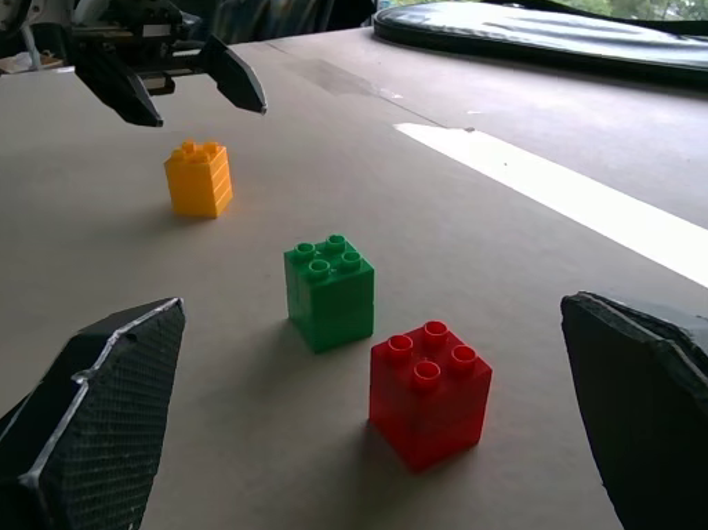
**Point x=231, y=203 vs point x=370, y=417: is the first one farther from the camera?
[A] No [B] Yes**
[B]

**Which one is more distant from the lens: point x=686, y=133 or point x=36, y=280?
[A] point x=36, y=280 [B] point x=686, y=133**
[B]

**Tell me: point x=284, y=2 or point x=148, y=71, which is nearer the camera?
[A] point x=148, y=71 [B] point x=284, y=2**
[A]

